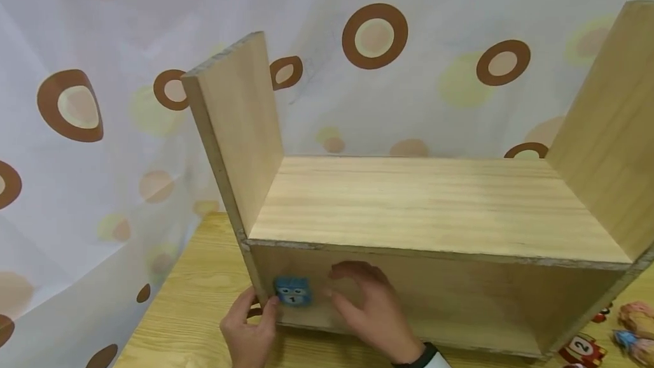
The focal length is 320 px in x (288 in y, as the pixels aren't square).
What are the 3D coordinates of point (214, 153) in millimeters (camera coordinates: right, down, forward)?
(-103, -31, 282)

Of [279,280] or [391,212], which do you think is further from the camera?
[279,280]

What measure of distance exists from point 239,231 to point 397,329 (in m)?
0.22

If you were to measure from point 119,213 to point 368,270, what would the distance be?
0.41 m

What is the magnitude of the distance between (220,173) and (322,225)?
0.439ft

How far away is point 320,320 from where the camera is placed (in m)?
0.48

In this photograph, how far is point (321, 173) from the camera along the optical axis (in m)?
0.46

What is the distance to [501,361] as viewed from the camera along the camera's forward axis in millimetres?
475

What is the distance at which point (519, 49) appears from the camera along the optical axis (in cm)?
52.6

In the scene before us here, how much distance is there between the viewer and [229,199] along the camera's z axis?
0.32m

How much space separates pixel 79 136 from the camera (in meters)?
0.40

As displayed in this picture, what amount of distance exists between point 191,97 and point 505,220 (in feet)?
1.13

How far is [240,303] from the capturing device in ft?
1.43

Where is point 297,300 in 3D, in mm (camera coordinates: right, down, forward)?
(-46, 203, 484)

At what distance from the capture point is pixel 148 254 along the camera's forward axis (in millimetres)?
623

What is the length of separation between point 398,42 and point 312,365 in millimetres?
581

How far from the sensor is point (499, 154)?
2.102ft

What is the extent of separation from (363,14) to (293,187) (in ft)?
1.03

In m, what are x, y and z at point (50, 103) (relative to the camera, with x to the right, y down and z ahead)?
(-0.349, -0.113, 0.371)
